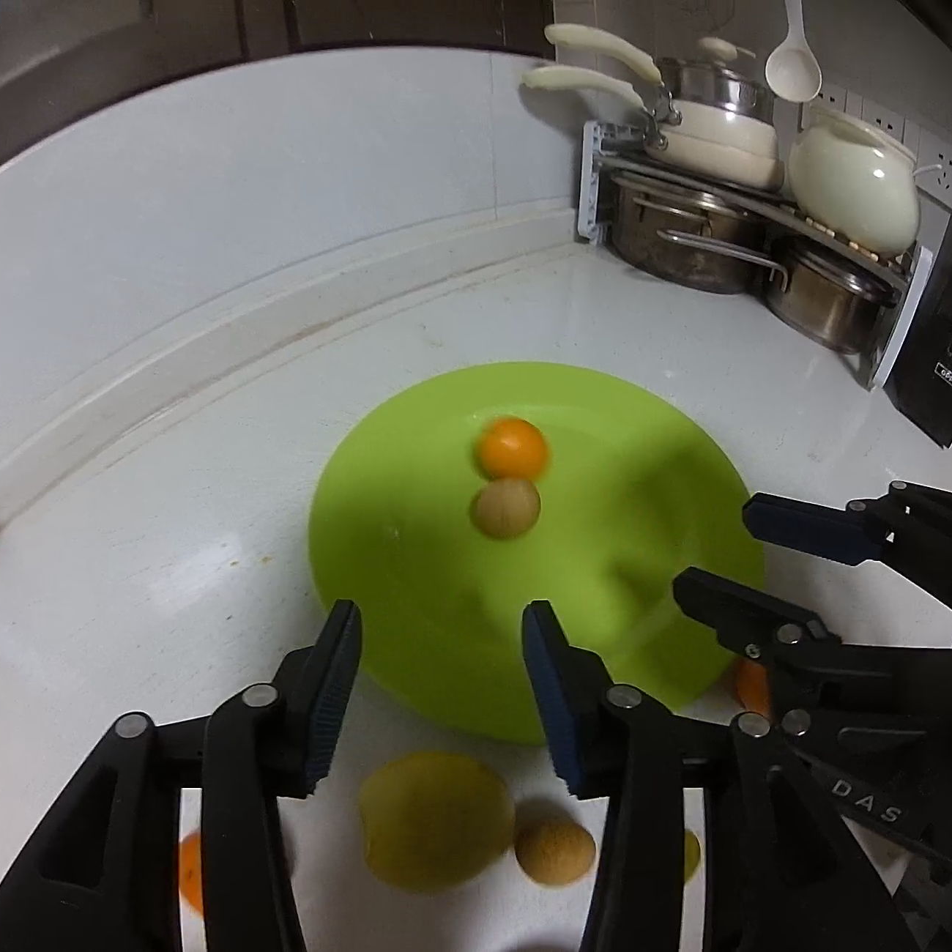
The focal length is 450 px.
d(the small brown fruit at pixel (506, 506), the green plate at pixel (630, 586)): 2.7 inches
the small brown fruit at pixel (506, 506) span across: 1.3 inches
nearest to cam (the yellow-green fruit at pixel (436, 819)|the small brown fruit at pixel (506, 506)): the yellow-green fruit
